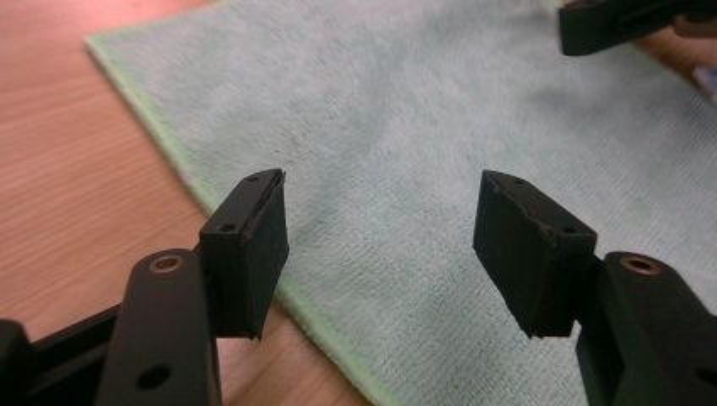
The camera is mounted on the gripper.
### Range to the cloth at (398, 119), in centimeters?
About 16 centimeters

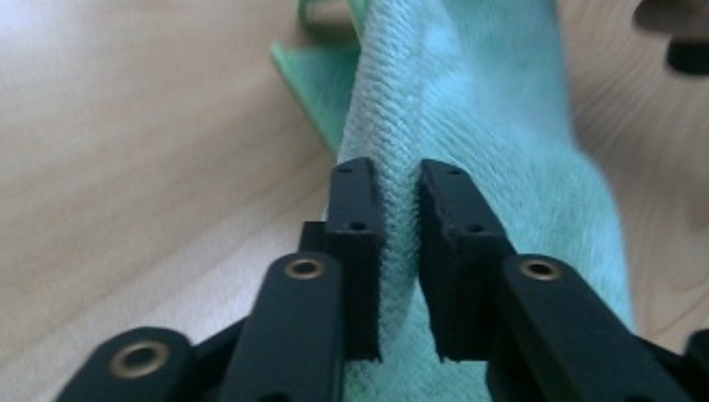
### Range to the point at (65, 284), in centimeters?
About 13 centimeters

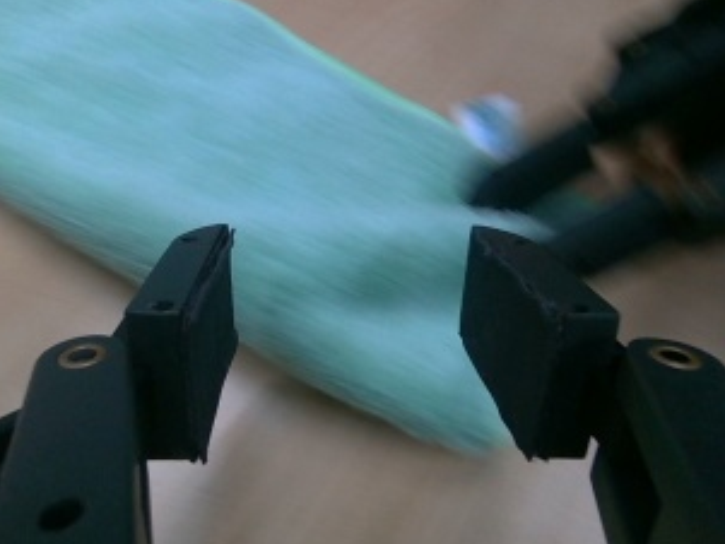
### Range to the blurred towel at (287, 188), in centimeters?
About 17 centimeters

